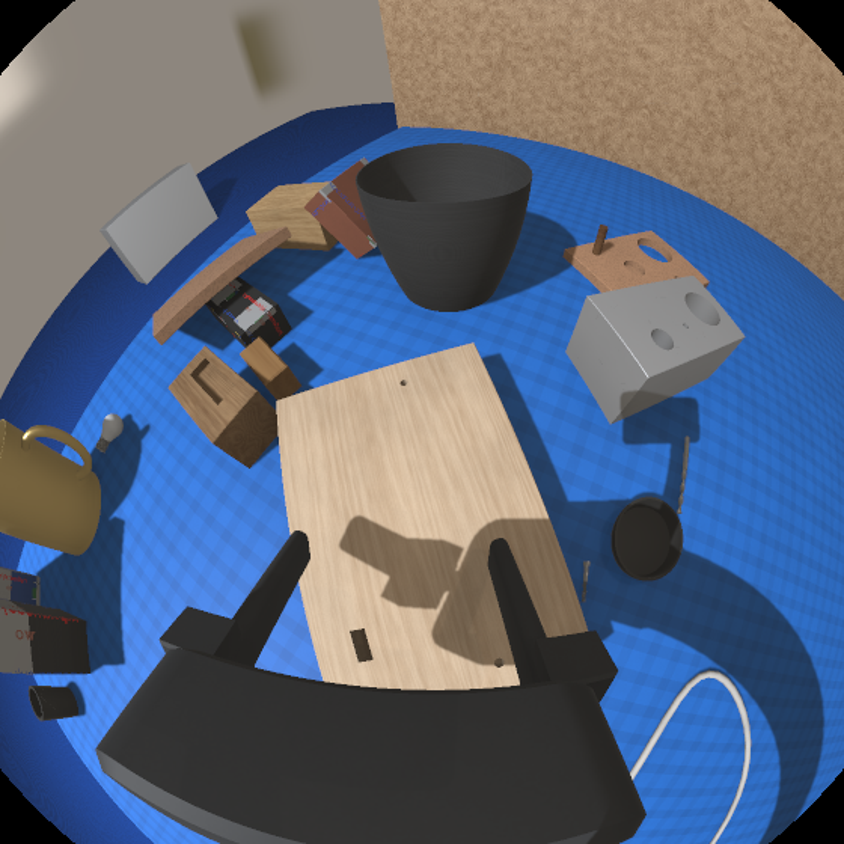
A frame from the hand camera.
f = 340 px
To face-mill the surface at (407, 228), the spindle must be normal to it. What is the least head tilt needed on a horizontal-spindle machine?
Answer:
~4 degrees.
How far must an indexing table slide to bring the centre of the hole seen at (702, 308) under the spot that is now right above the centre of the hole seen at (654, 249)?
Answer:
~16 cm.
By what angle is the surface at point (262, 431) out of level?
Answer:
~90 degrees.
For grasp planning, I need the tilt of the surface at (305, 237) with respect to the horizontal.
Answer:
~90 degrees.
